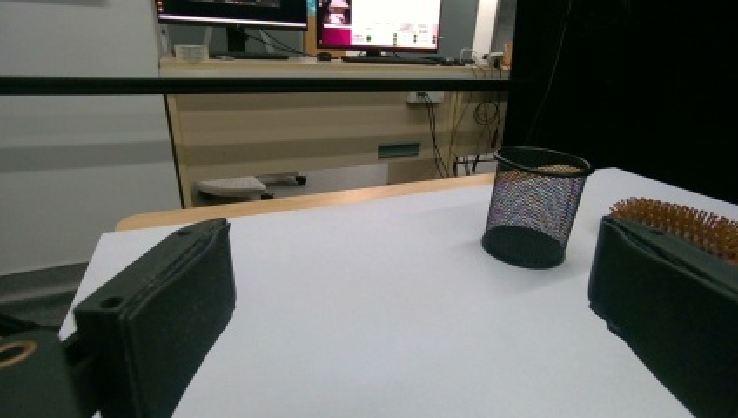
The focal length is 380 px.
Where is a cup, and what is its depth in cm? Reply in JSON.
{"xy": [542, 175], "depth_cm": 32.3}
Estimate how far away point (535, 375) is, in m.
0.24
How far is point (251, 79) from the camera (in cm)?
107.0
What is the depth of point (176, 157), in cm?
133.5
